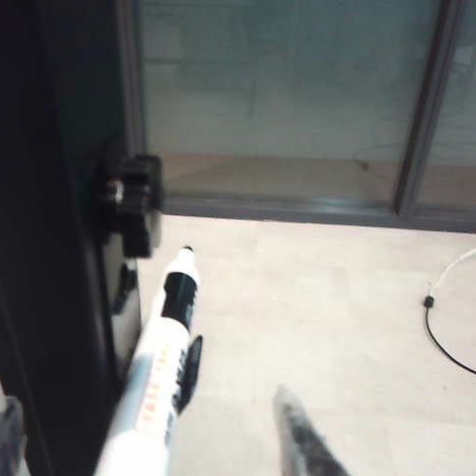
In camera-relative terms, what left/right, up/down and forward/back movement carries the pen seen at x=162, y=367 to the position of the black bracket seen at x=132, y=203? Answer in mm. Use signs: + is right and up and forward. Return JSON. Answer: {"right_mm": -4, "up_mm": 40, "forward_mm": -25}
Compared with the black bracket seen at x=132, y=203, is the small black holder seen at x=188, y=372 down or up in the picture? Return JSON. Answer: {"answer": "down"}
